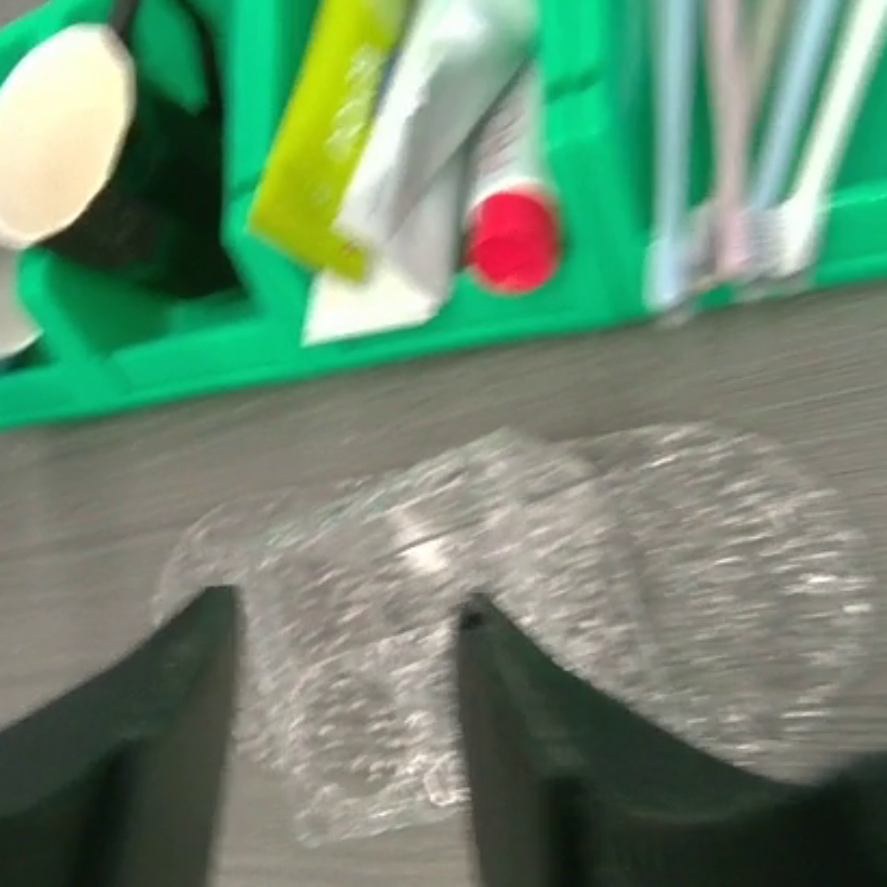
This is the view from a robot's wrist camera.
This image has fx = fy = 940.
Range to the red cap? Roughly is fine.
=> 28 centimeters.
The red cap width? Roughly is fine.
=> 3 centimeters.
